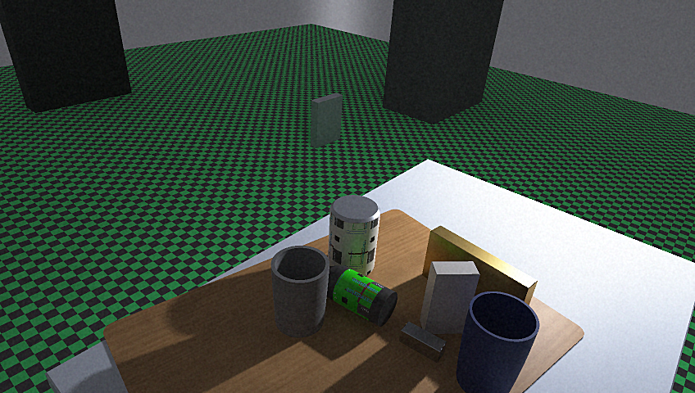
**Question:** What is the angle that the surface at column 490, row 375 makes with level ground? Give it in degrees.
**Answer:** 87

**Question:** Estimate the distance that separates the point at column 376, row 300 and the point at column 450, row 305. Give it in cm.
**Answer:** 9.4

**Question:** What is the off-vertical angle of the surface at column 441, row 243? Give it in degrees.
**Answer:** 1

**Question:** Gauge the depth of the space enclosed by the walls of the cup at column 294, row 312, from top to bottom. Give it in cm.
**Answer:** 9.1

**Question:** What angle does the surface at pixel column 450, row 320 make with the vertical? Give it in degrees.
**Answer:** 0

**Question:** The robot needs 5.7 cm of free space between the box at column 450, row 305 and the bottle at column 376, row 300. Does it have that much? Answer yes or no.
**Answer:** no

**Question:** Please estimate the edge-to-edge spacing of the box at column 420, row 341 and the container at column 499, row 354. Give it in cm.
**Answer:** 2.1

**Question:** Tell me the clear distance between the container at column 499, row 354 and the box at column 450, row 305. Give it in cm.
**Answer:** 3.4

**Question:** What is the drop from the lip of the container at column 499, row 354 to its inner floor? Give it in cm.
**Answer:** 10.3

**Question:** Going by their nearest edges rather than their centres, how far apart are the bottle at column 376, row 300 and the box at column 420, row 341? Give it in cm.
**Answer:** 3.0

